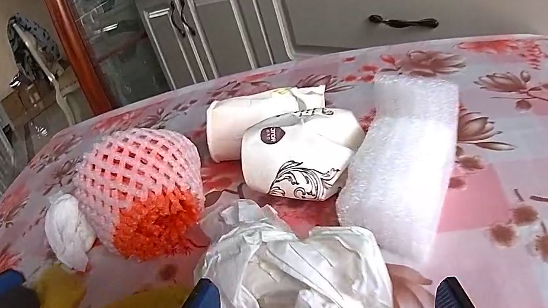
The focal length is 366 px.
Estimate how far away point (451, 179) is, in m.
0.224
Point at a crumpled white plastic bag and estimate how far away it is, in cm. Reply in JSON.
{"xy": [307, 306], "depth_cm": 11.8}
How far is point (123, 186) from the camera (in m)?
0.185
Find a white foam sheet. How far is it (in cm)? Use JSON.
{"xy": [402, 176], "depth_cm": 18.7}
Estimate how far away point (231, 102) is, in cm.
26.0
